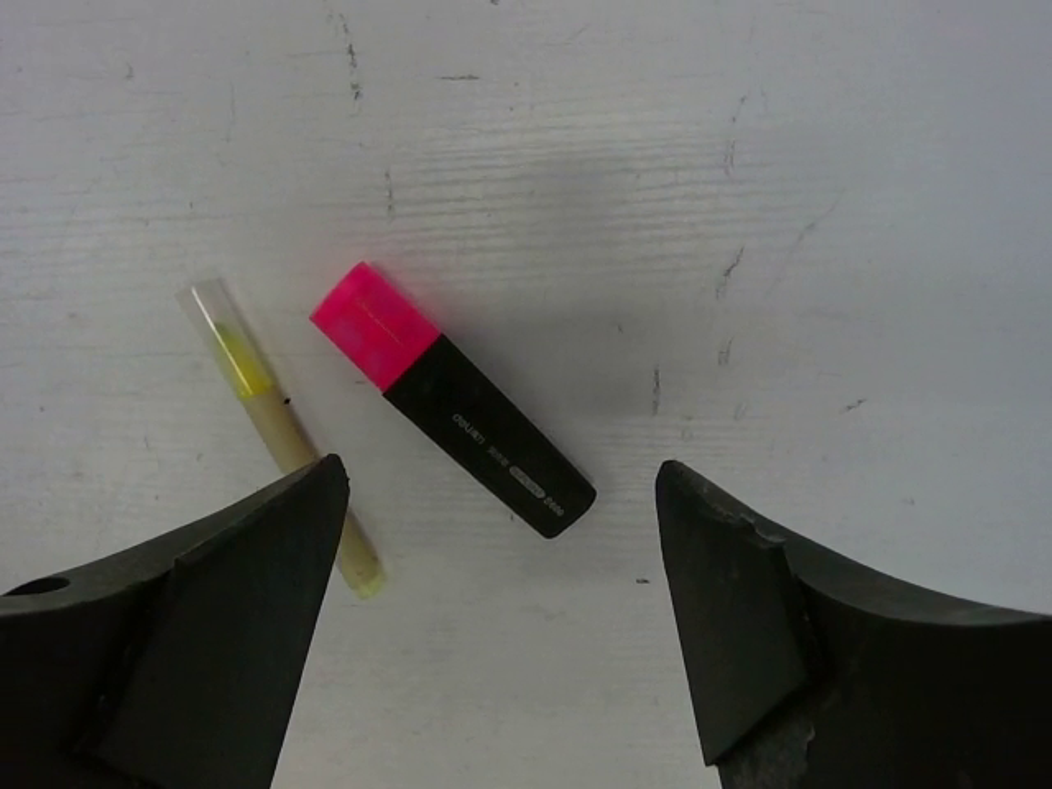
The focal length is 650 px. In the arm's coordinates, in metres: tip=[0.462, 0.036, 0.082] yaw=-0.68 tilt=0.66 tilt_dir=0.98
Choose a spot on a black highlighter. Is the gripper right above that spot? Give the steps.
Black highlighter: pixel (493, 447)
Spot straight below the gripper: (519, 416)
Offset right in the picture ~ -0.007 m
Offset up in the picture ~ -0.010 m
Picture right, in the arm's axes = (cos(yaw), sin(yaw)) = (cos(-0.68), sin(-0.68)) = (0.778, -0.629)
Picture up, in the arm's axes = (-sin(yaw), cos(yaw)) = (0.629, 0.778)
Move = offset right * picture right + offset up * picture up = -0.007 * (0.778, -0.629) + (-0.010) * (0.629, 0.778) = (-0.012, -0.003) m
Goal = tip + move = (0.462, 0.036) + (-0.012, -0.003) = (0.450, 0.033) m
Length of the move = sqrt((-0.012)**2 + (-0.003)**2) = 0.012 m
Lined up (within 0.02 m)? 0.012 < 0.02, so yes
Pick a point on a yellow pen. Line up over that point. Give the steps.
Yellow pen: pixel (280, 431)
Spot straight below the gripper: (519, 416)
Offset right in the picture ~ -0.081 m
Offset up in the picture ~ -0.009 m
Picture right, in the arm's axes = (cos(yaw), sin(yaw)) = (cos(-0.68), sin(-0.68)) = (0.778, -0.629)
Picture up, in the arm's axes = (-sin(yaw), cos(yaw)) = (0.629, 0.778)
Move = offset right * picture right + offset up * picture up = -0.081 * (0.778, -0.629) + (-0.009) * (0.629, 0.778) = (-0.069, 0.044) m
Goal = tip + move = (0.462, 0.036) + (-0.069, 0.044) = (0.393, 0.080) m
Length of the move = sqrt((-0.069)**2 + 0.044**2) = 0.082 m
Lined up before moving (within 0.02 m)? 0.082 >= 0.02, so no
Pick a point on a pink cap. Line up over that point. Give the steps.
Pink cap: pixel (375, 324)
Spot straight below the gripper: (519, 416)
Offset right in the picture ~ -0.042 m
Offset up in the picture ~ 0.029 m
Picture right, in the arm's axes = (cos(yaw), sin(yaw)) = (cos(-0.68), sin(-0.68)) = (0.778, -0.629)
Picture up, in the arm's axes = (-sin(yaw), cos(yaw)) = (0.629, 0.778)
Move = offset right * picture right + offset up * picture up = -0.042 * (0.778, -0.629) + 0.029 * (0.629, 0.778) = (-0.014, 0.049) m
Goal = tip + move = (0.462, 0.036) + (-0.014, 0.049) = (0.448, 0.085) m
Length of the move = sqrt((-0.014)**2 + 0.049**2) = 0.051 m
Lined up before moving (within 0.02 m)? 0.051 >= 0.02, so no
